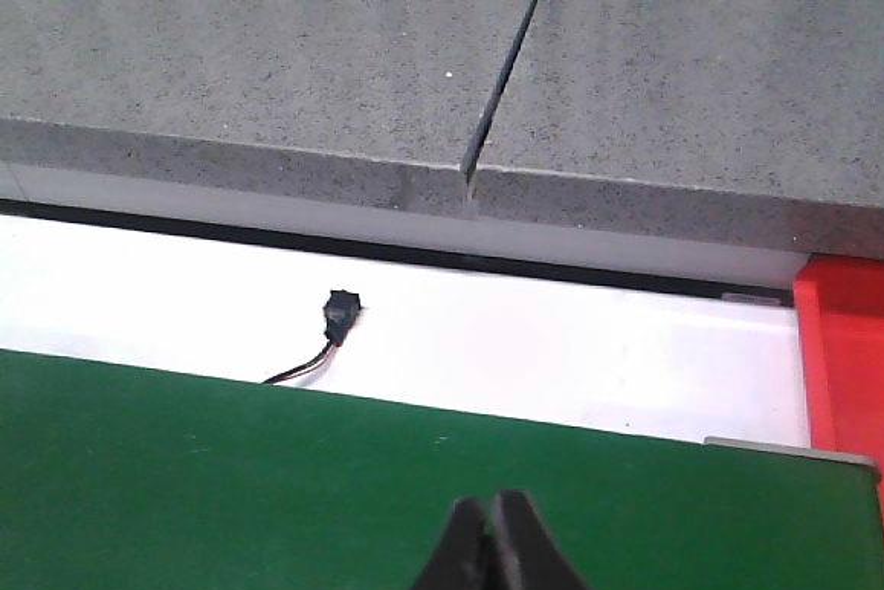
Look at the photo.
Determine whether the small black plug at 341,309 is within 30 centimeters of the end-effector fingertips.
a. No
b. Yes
a.
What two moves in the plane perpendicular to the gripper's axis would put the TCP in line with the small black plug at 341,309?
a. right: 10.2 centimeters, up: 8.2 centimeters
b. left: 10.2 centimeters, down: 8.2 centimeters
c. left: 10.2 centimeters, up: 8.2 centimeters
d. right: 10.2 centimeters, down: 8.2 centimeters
b.
